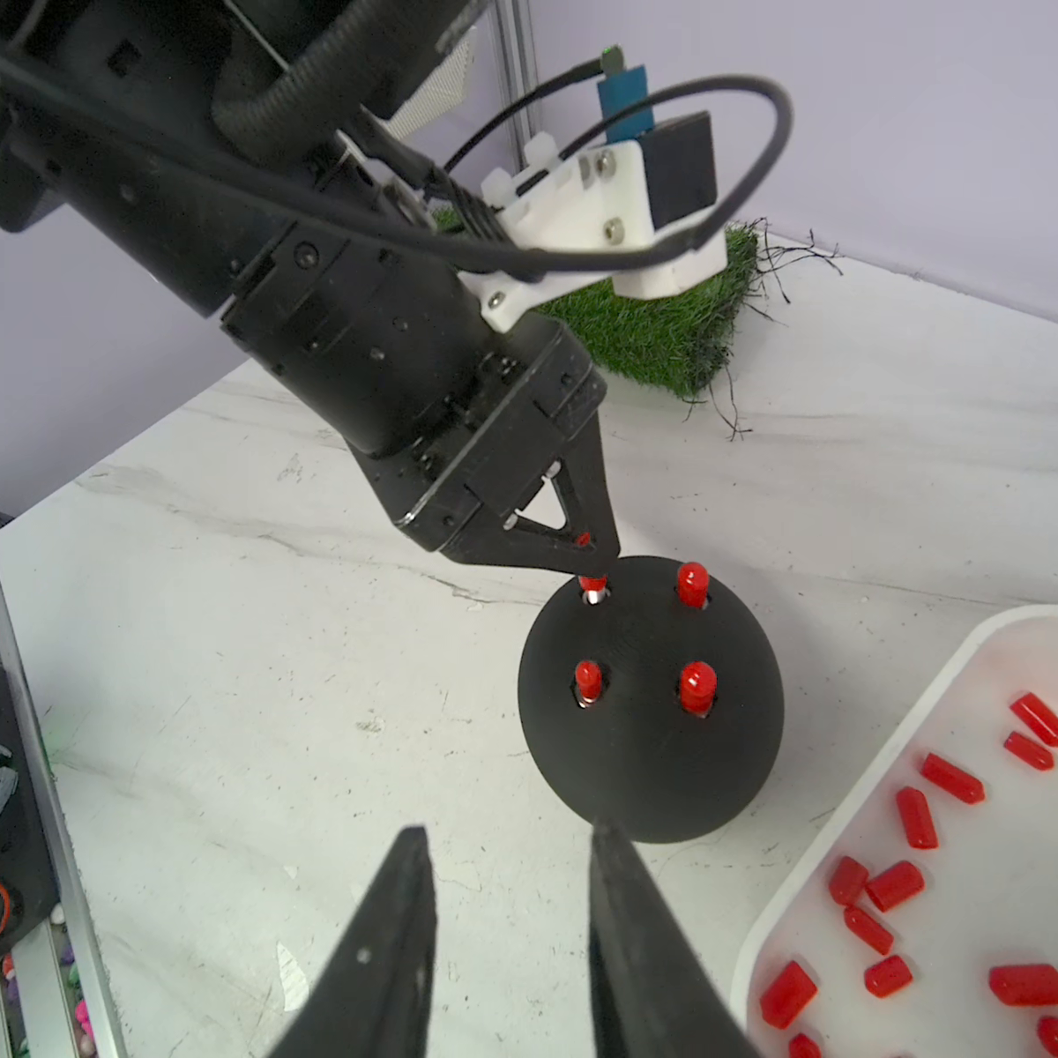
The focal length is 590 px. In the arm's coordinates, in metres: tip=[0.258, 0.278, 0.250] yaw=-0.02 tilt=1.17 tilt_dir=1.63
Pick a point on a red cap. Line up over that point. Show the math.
Red cap: pixel (697, 689)
Spot straight below the gripper: (597, 986)
Offset right in the image ≈ 0.050 m
Offset up in the image ≈ 0.071 m
Image right, in the arm's axes = (cos(yaw), sin(yaw)) = (cos(-0.02), sin(-0.02)) = (1.000, -0.020)
Image up, in the arm's axes = (-sin(yaw), cos(yaw)) = (0.020, 1.000)
Move = offset right · image right + offset up · image up = 0.050 · (1.000, -0.020) + 0.071 · (0.020, 1.000) = (0.051, 0.070) m
Target = tip + move = (0.258, 0.278) + (0.051, 0.070) = (0.309, 0.348) m
Length of the move = √(0.051² + 0.070²) = 0.087 m
Lined up to begin with (within 0.02 m)? 0.087 ≥ 0.02, so no
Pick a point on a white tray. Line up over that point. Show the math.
White tray: pixel (1038, 872)
Spot straight below the gripper: (597, 986)
Offset right in the image ≈ 0.194 m
Offset up in the image ≈ 0.037 m
Image right, in the arm's axes = (cos(yaw), sin(yaw)) = (cos(-0.02), sin(-0.02)) = (1.000, -0.020)
Image up, in the arm's axes = (-sin(yaw), cos(yaw)) = (0.020, 1.000)
Move = offset right · image right + offset up · image up = 0.194 · (1.000, -0.020) + 0.037 · (0.020, 1.000) = (0.195, 0.033) m
Target = tip + move = (0.258, 0.278) + (0.195, 0.033) = (0.453, 0.311) m
Length of the move = √(0.195² + 0.033²) = 0.198 m
Lined up to begin with (within 0.02 m)? 0.198 ≥ 0.02, so no
